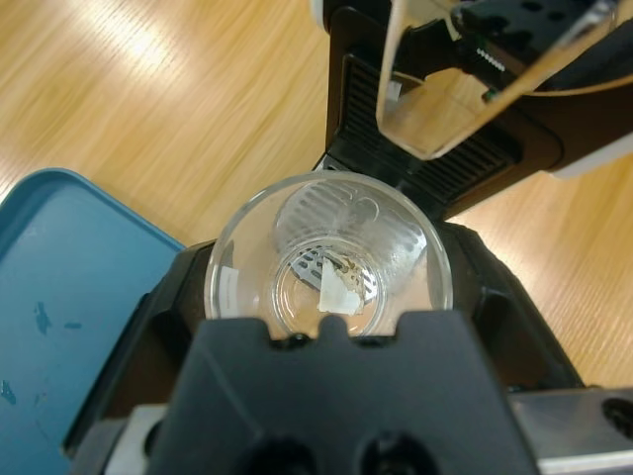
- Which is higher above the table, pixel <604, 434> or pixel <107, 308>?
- pixel <604, 434>
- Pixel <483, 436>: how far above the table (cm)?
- 16.0cm
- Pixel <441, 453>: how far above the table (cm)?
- 16.0cm
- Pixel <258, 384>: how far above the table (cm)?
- 15.2cm
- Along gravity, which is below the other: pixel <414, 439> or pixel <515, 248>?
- pixel <515, 248>
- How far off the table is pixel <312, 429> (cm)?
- 15.7cm
